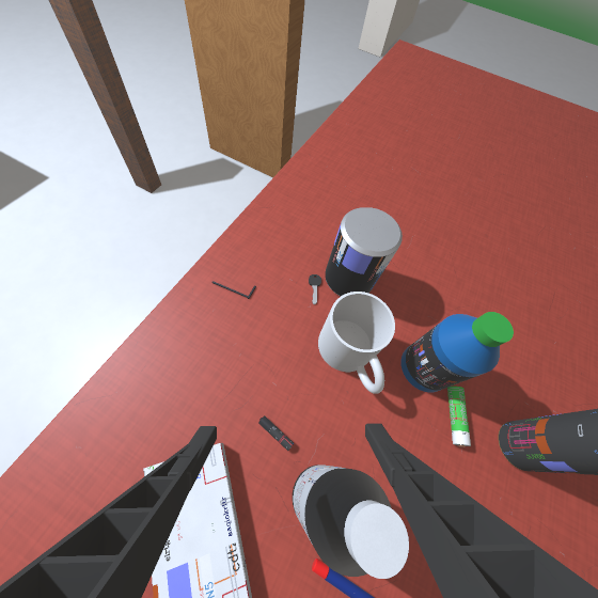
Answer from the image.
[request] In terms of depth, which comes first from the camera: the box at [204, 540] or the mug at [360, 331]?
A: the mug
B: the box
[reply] B
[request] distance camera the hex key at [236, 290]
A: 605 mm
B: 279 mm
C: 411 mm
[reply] C
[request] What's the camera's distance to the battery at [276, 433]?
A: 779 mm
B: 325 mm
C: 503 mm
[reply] B
